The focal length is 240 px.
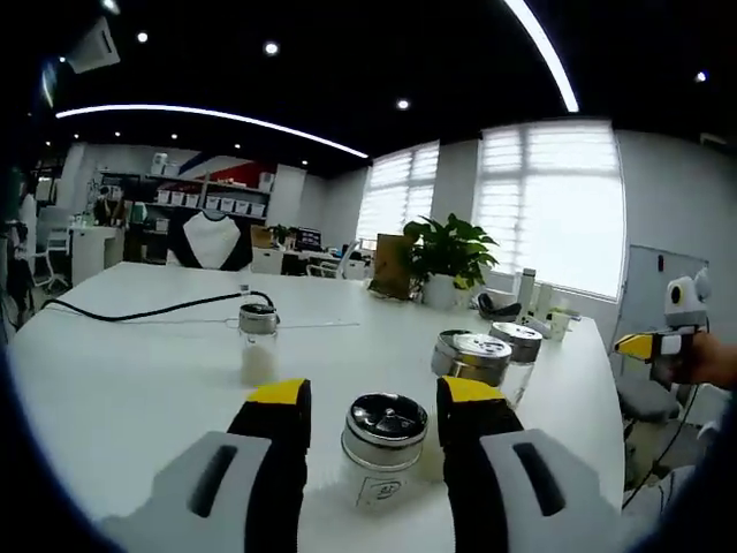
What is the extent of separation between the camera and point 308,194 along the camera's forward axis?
5.127 meters

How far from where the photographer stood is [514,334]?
0.584 ft

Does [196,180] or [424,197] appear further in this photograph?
[196,180]

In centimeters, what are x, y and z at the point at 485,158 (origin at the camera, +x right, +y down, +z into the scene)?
(128.2, -135.8, 242.0)

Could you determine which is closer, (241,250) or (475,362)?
(475,362)

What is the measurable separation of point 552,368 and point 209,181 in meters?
5.206

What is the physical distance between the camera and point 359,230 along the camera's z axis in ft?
14.258

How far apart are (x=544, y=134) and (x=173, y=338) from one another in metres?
3.042

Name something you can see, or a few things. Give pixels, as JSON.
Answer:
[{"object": "smooth matt white table", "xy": [138, 380]}, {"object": "bright windows", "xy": [551, 202]}, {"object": "clear glass bottle", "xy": [384, 455]}]

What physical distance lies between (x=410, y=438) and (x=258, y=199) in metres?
5.123

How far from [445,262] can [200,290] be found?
2.635ft

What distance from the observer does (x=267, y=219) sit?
4489mm

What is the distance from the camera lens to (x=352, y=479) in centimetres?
9.8

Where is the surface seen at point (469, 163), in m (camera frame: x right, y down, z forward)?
(1.116, -1.333, 2.554)

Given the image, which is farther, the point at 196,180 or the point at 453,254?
the point at 196,180

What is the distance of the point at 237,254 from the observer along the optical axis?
1.058m

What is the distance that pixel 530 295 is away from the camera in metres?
0.906

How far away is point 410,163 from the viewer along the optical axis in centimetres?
347.1
